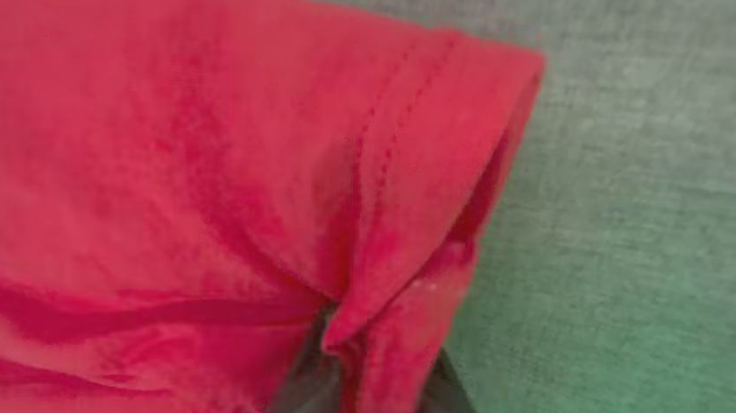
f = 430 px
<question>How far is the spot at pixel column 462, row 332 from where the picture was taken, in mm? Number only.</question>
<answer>81</answer>
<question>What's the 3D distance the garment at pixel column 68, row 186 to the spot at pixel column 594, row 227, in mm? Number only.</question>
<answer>102</answer>
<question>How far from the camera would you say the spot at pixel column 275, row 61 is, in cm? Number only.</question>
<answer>7.4</answer>
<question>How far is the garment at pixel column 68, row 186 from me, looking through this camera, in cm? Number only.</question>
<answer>8.9</answer>
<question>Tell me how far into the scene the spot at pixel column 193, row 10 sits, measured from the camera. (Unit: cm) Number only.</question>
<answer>7.7</answer>
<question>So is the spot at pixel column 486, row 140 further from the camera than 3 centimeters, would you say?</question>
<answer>Yes</answer>
